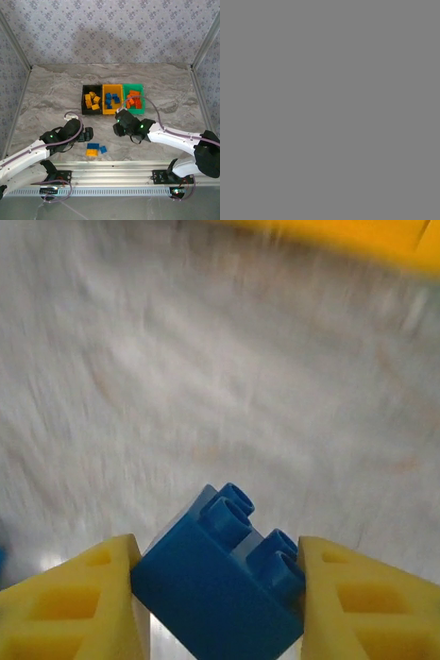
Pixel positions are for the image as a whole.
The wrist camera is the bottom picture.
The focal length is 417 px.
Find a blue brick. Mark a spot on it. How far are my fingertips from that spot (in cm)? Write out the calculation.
Where the fingertips would meet: pixel (219, 562), depth ≈ 9.3 cm
Blue brick: pixel (216, 576), depth ≈ 7.8 cm
Ahead = object depth − fingertip depth = 7.8 − 9.3 = -1.5 cm
Right of the fingertips ≈ -0.1 cm
Down from the fingertips ≈ -0.3 cm
Straight-line distance = √(ahead² + right² + down²) = √((-1.5)² + (-0.1)² + (-0.3)²) = 1.5 cm
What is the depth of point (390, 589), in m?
0.07
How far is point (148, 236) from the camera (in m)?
0.21
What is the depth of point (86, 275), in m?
0.21
